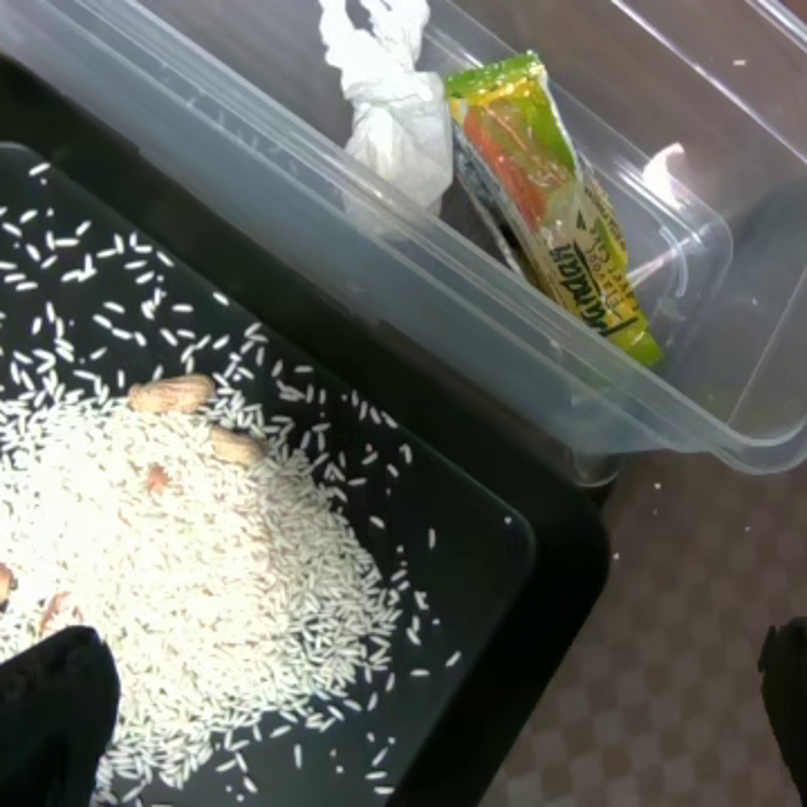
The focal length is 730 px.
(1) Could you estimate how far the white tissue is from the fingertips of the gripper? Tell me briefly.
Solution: About 20.0 cm.
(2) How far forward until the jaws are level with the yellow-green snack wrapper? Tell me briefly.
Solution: Close to 21.5 cm.
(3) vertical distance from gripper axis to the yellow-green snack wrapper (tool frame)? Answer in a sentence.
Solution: Move 2.7 cm up.
